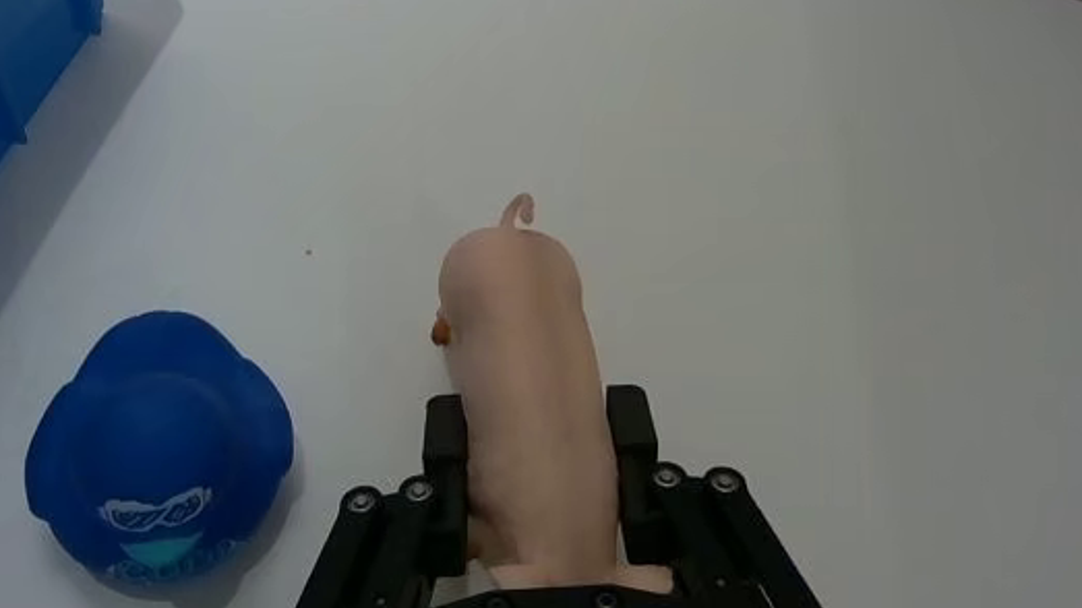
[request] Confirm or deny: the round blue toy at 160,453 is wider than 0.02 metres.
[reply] yep
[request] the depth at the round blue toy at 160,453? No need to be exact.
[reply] 0.13 metres
